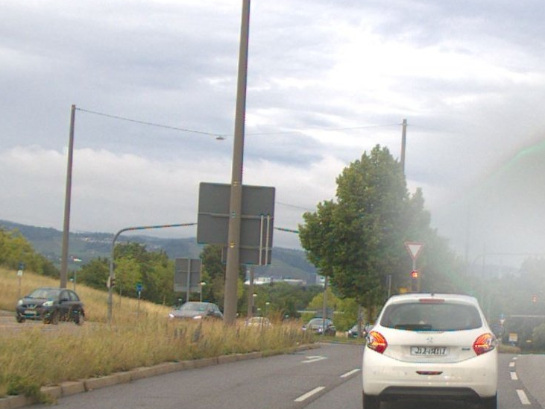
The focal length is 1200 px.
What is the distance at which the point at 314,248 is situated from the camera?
210 ft

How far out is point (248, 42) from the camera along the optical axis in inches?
1464

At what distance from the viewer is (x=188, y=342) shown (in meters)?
24.6

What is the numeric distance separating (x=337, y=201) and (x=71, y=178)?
16792mm

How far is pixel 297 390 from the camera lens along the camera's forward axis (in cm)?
1804

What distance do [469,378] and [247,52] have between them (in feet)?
80.7

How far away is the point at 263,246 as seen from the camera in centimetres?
3714

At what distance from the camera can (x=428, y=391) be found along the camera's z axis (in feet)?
44.4

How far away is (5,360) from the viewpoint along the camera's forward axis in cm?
1681

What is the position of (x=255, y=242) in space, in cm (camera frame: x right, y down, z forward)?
(-51, 110, 3726)

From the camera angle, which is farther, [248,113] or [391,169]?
[391,169]

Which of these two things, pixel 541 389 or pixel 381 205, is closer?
pixel 541 389

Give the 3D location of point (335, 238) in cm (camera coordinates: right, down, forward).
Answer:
(328, 169, 6320)

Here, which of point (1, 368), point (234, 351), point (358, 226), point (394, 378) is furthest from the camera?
point (358, 226)

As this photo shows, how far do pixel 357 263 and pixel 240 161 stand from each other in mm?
28253

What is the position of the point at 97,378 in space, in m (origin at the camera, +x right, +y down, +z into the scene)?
(-2.63, 2.52, 18.59)

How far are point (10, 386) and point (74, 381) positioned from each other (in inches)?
90.2

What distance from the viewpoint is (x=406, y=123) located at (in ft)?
220

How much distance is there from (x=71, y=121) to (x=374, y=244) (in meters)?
20.4

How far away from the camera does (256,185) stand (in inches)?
1469

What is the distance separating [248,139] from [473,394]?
949 inches

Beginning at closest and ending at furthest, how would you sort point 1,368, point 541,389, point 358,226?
1. point 1,368
2. point 541,389
3. point 358,226

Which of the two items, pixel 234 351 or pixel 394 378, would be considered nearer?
pixel 394 378
